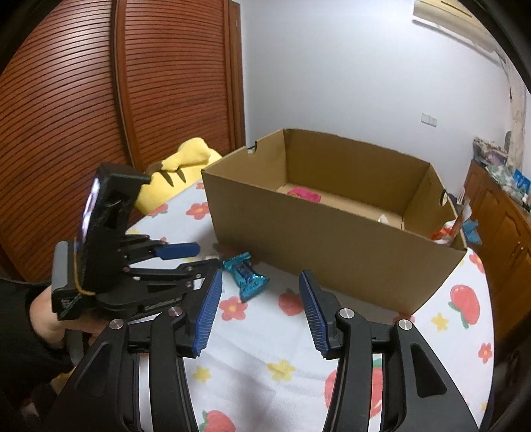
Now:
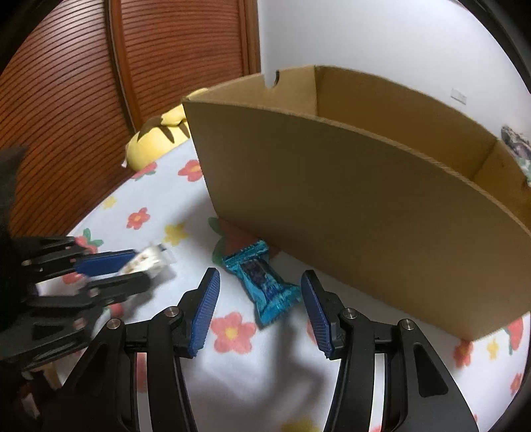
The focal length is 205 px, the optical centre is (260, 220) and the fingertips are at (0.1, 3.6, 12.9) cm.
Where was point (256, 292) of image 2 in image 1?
[241, 280]
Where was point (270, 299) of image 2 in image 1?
[249, 283]
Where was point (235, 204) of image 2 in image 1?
[231, 234]
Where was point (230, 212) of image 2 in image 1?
[227, 238]
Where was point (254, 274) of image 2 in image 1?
[241, 269]
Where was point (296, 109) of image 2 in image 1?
[270, 168]
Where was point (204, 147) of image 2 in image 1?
[213, 199]
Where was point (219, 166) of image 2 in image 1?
[222, 210]
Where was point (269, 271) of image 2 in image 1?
[250, 269]
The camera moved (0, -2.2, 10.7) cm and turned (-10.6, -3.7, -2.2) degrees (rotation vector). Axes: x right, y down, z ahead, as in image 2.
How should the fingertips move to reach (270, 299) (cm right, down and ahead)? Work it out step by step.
In image 1: (249, 283)
Lens distortion: small
Corrected for the turn = (249, 283) rotated by (10.6, 3.7, 2.2) degrees = (261, 243)
Shift in y = 243 - 299 = -56 px
Pixels from centre = 243 - 220 = 23 px
Depth = (focal length * move down - pixels from centre * move ahead) / shift = (205 * (-2.2) - 23 * 10.7) / (-56) = (-451 - 246.1) / (-56) = -697.1 / (-56) = 12.4 cm
Right of the camera: about 0.7 cm
Down from the camera: about 5.0 cm
Offset = (right, down, depth) - fingertips = (0.7, 5.0, 12.4) - (0.1, 3.6, 12.9) = (0.6, 1.4, -0.5) cm
Would closing now pinch that exact spot? maybe
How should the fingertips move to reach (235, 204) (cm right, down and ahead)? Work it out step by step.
In image 1: (231, 234)
Lens distortion: too large to triangulate
Estimated depth: about 16.7 cm
Right of the camera = (x - centre x) * depth / focal length = (235 - 260) * 16.7 / 205 = -2.0 cm
Down from the camera = (y - centre y) * depth / focal length = (204 - 220) * 16.7 / 205 = -1.3 cm
Offset = (right, down, depth) - fingertips = (-2.0, -1.3, 16.7) - (0.1, 3.6, 12.9) = (-2.1, -4.9, 3.8) cm
Would closing now pinch that exact spot? no
